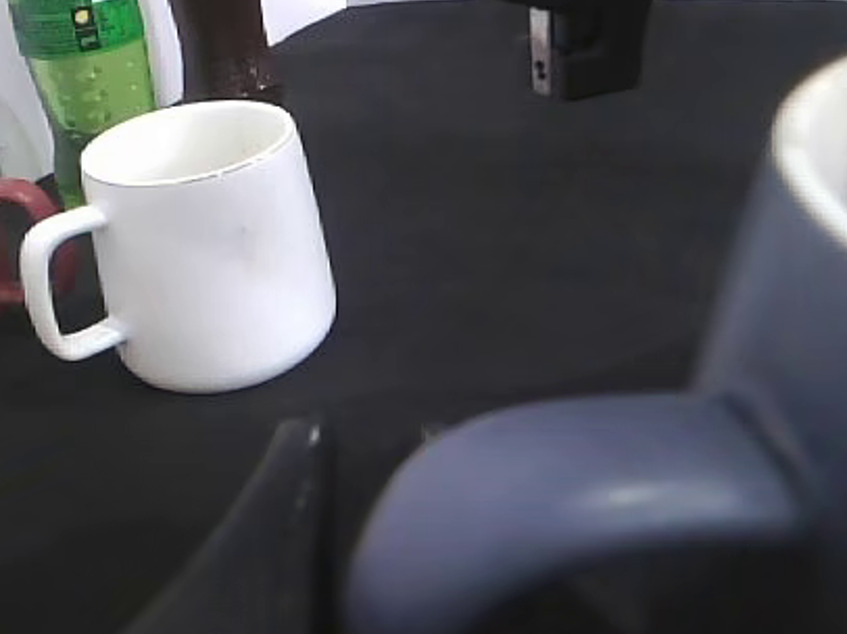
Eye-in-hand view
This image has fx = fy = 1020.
Let me know whether the white mug exceeds 0.063 metres in width. Answer yes or no.
=> Yes
From the camera, how far is the white mug in m? Leave out the unit.
=> 0.362
